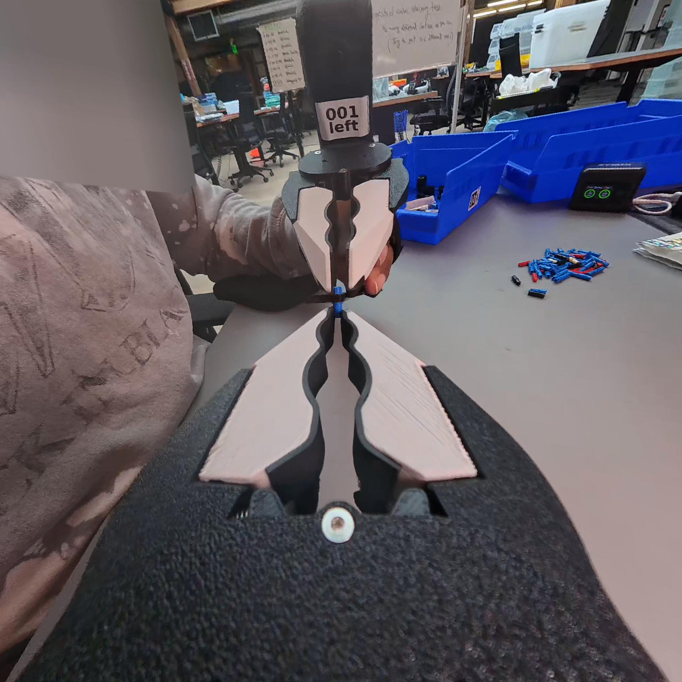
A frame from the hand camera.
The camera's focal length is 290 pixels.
Prompt: Can you tell how much farther the camera is from point (460, 39) than from point (35, 615) (cm)? Roughly is fine. Just the number.
Response: 160

Prompt: How far away does point (681, 380) sit from the point where this was shot (cm)? Roughly is fine. Just the number.
Response: 22

Prompt: What depth would a depth sensor at the camera report for point (570, 142) (cm)? Roughly is fine. Just the number.
Response: 44

Prompt: distance camera point (202, 205)
Give it in cm. Roughly is fine. Just the number.
Response: 38

